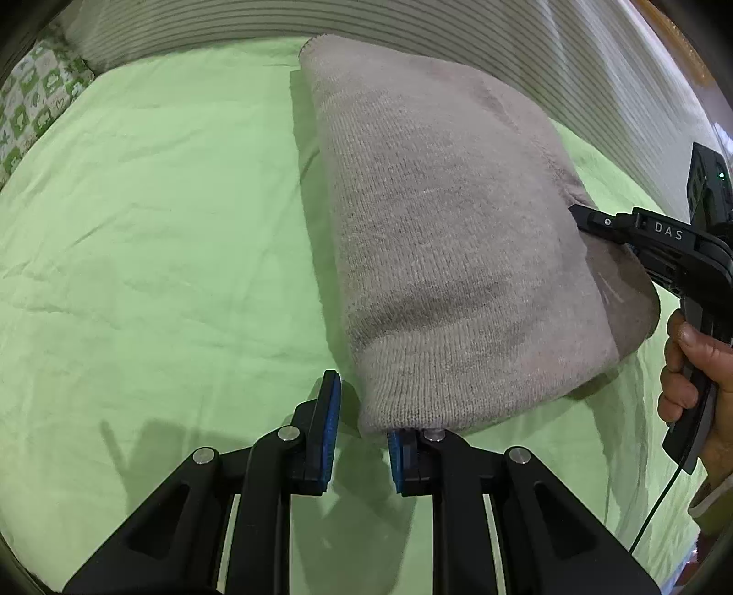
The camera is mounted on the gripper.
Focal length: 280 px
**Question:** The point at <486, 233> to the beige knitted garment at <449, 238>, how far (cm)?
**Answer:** Roughly 1.8 centimeters in a straight line.

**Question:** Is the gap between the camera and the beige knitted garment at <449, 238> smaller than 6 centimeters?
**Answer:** no

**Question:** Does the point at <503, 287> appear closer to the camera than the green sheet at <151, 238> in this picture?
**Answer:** yes

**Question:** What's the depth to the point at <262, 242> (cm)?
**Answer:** About 13.9 centimeters.

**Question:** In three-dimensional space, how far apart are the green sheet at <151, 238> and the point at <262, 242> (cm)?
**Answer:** My estimate is 7.0 centimeters.

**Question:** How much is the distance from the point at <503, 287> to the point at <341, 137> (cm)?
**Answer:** I'd say 9.9 centimeters.

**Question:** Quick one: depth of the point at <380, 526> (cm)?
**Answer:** The camera is 11.1 centimeters from the point at <380, 526>.

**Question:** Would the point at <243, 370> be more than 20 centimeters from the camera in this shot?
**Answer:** no

